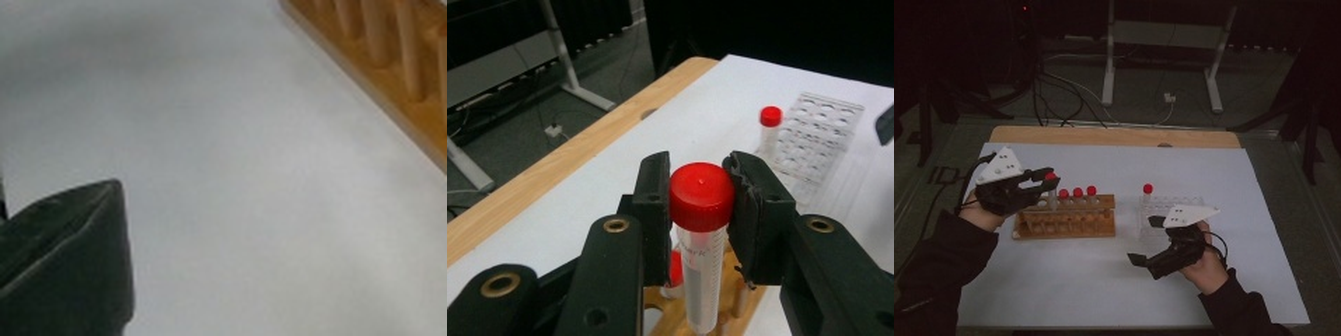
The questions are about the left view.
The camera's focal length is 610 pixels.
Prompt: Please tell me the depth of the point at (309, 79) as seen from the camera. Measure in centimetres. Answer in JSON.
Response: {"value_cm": 33.7}

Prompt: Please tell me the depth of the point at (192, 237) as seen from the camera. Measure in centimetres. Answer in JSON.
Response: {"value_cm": 28.7}

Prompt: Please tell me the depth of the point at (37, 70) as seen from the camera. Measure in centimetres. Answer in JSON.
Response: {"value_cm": 41.4}

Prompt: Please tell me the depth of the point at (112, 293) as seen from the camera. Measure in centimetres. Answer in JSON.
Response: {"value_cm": 8.8}

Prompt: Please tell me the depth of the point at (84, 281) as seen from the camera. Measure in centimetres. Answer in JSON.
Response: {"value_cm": 8.1}

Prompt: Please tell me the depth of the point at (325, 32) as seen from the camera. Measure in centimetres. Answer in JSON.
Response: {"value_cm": 33.4}

